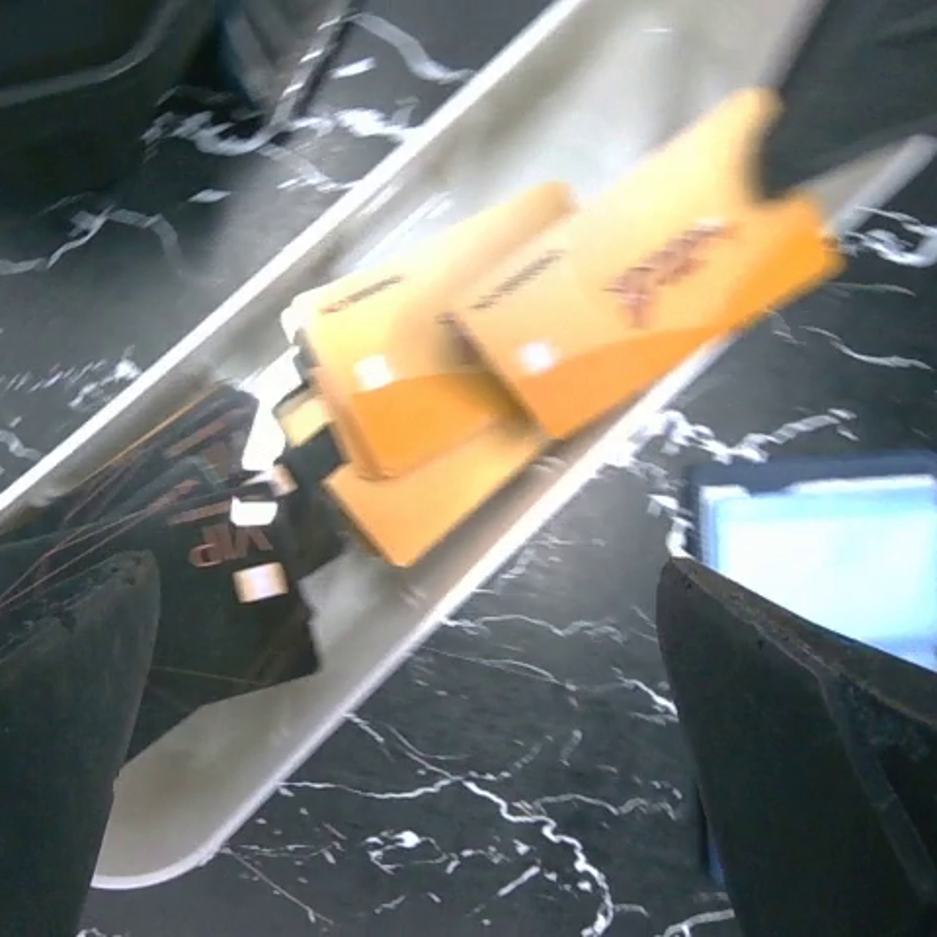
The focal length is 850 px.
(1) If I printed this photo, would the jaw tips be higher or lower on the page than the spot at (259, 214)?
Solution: lower
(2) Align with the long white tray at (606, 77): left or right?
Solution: right
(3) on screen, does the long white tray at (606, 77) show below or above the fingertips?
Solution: above
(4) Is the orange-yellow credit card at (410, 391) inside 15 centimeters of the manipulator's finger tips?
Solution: yes
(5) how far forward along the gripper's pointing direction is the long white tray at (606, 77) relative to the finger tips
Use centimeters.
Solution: 23.4
